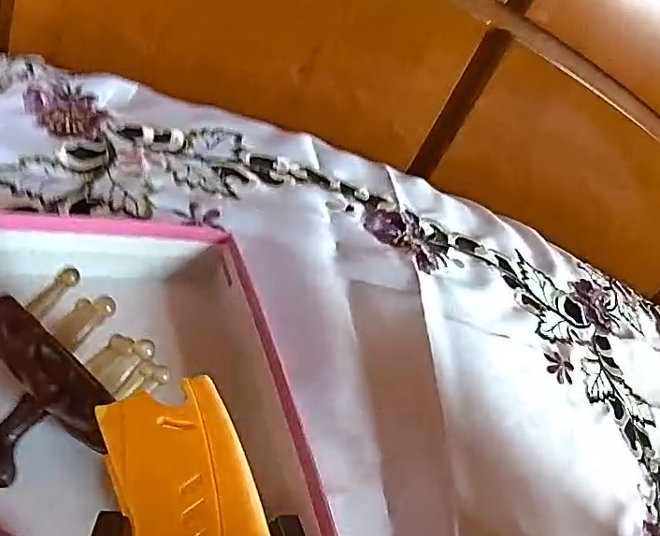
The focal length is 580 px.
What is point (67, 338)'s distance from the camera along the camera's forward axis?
0.15 m

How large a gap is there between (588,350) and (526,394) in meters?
0.12

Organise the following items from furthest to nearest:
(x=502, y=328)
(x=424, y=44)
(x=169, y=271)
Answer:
(x=424, y=44) → (x=502, y=328) → (x=169, y=271)

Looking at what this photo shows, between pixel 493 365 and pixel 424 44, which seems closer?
pixel 493 365

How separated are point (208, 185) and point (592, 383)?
0.983 ft

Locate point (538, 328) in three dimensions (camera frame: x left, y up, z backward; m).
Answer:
(-0.153, -0.038, -0.399)

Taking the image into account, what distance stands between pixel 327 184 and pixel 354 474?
0.22 meters

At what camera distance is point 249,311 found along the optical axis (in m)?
0.23

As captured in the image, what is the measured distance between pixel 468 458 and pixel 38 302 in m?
0.22

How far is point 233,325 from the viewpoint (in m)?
0.23

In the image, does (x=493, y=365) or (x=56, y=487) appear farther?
(x=493, y=365)

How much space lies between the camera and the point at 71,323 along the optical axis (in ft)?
0.50

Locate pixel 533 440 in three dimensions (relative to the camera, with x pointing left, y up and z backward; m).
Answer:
(-0.122, -0.093, -0.311)

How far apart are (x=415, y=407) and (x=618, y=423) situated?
0.20 m

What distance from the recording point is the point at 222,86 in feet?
1.50

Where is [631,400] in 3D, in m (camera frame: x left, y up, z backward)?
(-0.247, -0.090, -0.408)

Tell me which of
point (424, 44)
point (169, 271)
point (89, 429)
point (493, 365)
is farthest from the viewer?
point (424, 44)

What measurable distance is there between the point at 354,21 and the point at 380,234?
0.18 m

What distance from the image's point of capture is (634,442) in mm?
370

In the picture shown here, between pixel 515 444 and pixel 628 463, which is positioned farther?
pixel 628 463

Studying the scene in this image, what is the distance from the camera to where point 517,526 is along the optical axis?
0.26 m

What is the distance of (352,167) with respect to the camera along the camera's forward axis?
1.420 ft

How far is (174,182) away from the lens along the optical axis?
31.7 centimetres
